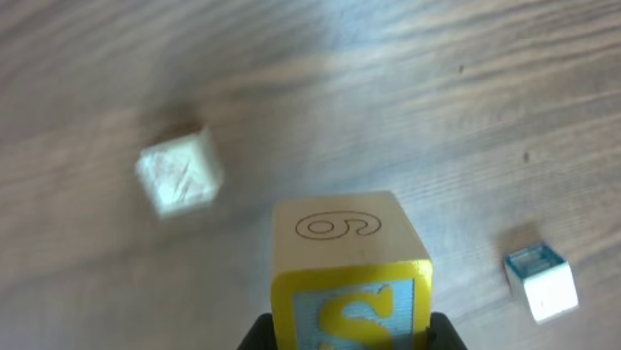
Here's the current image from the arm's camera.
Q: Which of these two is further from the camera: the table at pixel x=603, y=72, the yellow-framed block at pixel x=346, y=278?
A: The table
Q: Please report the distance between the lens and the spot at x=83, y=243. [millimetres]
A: 261 mm
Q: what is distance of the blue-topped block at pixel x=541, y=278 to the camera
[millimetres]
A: 240 mm
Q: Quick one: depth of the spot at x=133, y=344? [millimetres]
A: 284 mm
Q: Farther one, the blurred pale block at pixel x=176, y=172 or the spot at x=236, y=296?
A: The spot at x=236, y=296
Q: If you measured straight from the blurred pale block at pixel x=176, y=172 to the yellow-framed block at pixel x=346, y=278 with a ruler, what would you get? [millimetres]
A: 161 mm
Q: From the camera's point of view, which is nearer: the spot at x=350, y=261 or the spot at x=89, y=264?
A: The spot at x=350, y=261
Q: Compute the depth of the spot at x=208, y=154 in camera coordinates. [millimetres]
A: 228 mm
